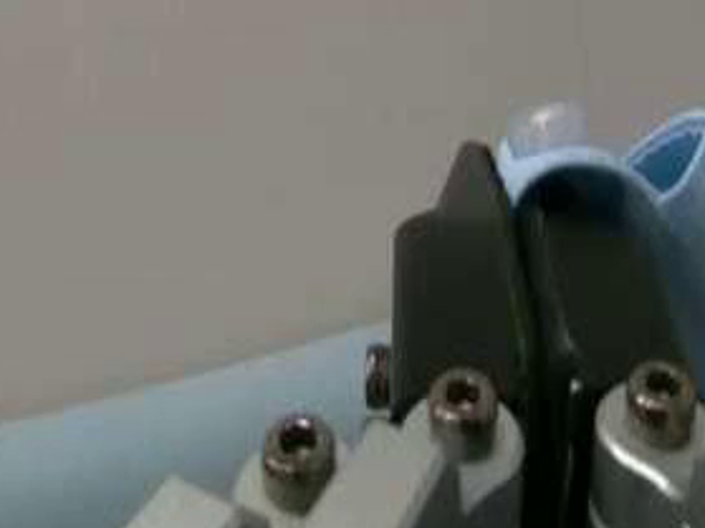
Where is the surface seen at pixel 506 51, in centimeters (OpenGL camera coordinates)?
(13.1, 13.4, -67.7)

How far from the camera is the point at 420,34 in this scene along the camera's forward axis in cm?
68.1

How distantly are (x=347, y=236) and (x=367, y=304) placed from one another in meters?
0.050

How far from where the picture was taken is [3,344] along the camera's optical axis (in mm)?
767

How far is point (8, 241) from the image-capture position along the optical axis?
0.749 meters

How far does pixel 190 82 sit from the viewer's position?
0.708 m

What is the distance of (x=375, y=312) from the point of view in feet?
2.402

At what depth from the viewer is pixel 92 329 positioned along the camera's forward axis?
75.7 centimetres

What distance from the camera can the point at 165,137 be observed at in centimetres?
71.9

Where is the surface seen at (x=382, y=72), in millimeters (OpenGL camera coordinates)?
(27, 122, -690)

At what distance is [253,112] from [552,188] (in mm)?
593

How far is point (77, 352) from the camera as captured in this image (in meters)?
0.762

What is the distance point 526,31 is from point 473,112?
6.8 cm

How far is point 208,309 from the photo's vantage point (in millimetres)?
744

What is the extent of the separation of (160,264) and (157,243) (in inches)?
0.54

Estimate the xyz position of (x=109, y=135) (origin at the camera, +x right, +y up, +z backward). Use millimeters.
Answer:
(-207, 84, -723)

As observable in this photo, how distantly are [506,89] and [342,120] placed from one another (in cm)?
14.1
